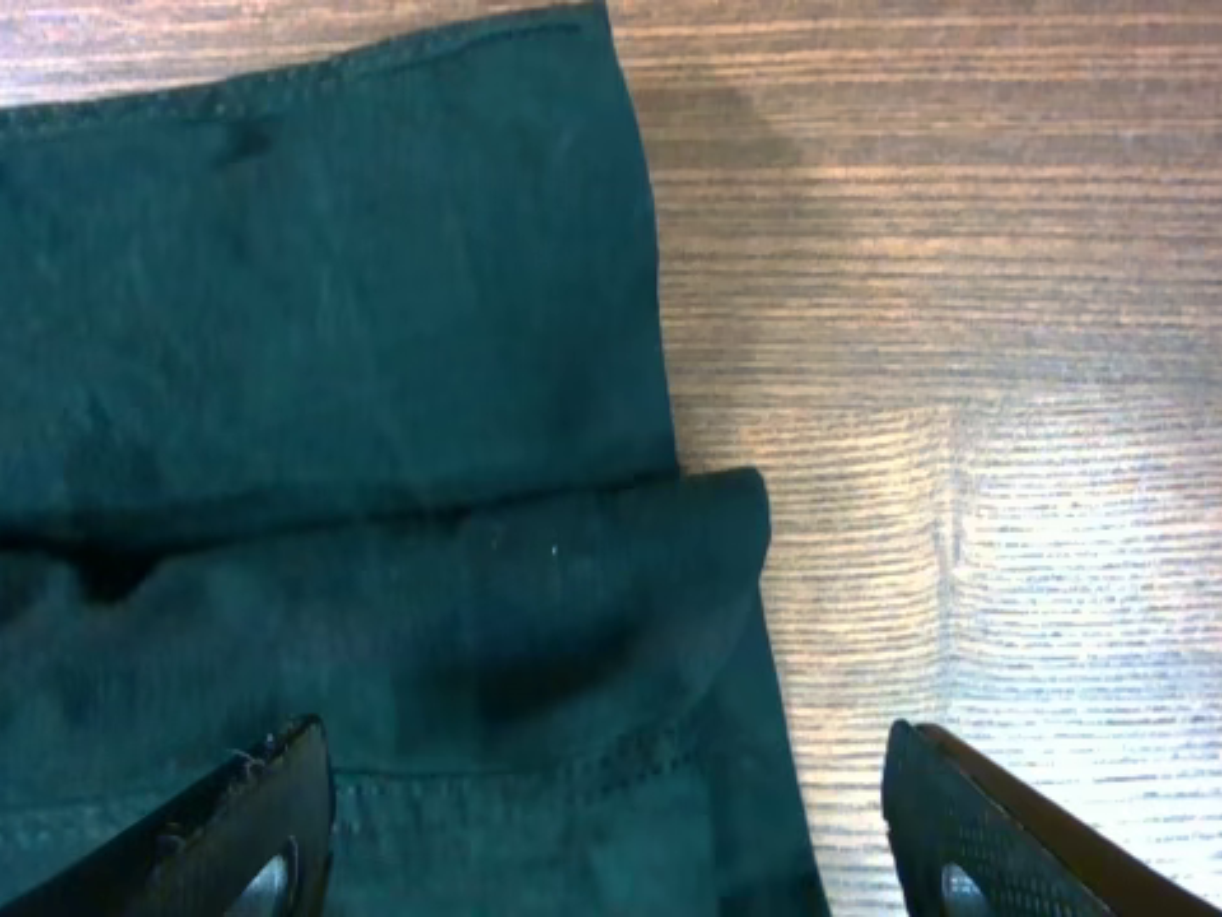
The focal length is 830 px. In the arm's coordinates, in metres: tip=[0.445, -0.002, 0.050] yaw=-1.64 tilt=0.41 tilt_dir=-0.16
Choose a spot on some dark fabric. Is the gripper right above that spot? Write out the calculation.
Dark fabric: at (253, 482)
Going straight down, the gripper lands at: (614, 642)
Error right in the image ~ -0.067 m
Error up in the image ~ 0.028 m
Image right, in the arm's axes = (cos(yaw), sin(yaw)) = (cos(-1.64), sin(-1.64)) = (-0.069, -0.998)
Image up, in the arm's axes = (-sin(yaw), cos(yaw)) = (0.998, -0.069)
Move = error right * image right + error up * image up = -0.067 * (-0.069, -0.998) + 0.028 * (0.998, -0.069) = (0.033, 0.065) m
New position = tip + move = (0.445, -0.002) + (0.033, 0.065) = (0.478, 0.063) m
Distance to move = sqrt(0.033**2 + 0.065**2) = 0.073 m
Lined up (within 0.02 m)? 0.073 >= 0.02, so no
